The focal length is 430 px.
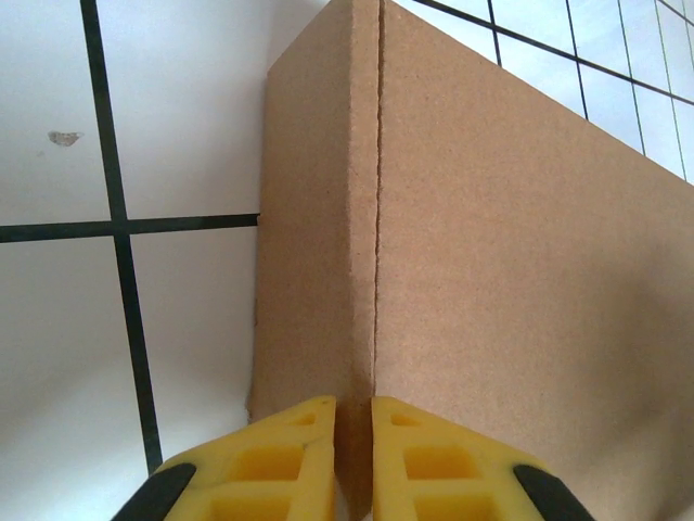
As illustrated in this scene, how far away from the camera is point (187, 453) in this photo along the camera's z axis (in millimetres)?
68

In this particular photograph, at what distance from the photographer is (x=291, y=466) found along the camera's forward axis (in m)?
0.072

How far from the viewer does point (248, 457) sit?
71 millimetres

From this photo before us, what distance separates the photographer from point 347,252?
0.315 ft

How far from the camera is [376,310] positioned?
0.324ft

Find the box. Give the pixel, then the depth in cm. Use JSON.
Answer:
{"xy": [488, 217], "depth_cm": 12.8}

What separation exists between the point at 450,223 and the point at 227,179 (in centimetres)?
6.9

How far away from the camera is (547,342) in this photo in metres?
0.141

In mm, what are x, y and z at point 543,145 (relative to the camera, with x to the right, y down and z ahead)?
(69, -41, 149)

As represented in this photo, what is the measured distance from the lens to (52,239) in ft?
0.344

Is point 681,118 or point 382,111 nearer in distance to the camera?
point 382,111

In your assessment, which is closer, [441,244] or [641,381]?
[441,244]

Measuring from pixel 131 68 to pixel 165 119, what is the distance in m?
0.016

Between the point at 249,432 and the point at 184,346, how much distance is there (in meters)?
0.055

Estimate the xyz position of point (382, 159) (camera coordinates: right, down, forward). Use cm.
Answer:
(0.9, -2.5, 10.4)

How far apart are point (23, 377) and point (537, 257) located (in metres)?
0.147

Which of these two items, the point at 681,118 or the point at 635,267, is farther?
the point at 681,118

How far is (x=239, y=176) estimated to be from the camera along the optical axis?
0.136 meters
